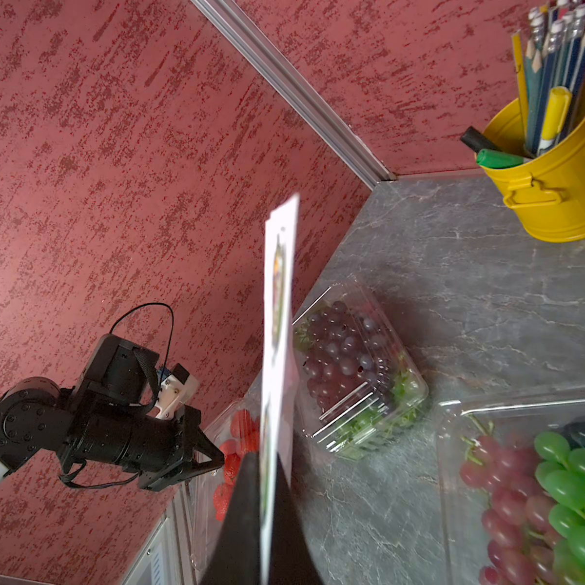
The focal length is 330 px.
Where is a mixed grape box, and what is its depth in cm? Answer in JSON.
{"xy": [362, 393], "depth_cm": 35.1}
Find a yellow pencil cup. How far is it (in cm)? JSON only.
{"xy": [570, 191], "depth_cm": 29.6}
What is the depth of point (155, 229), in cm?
58.1
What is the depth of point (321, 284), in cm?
65.3
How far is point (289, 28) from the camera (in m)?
0.494
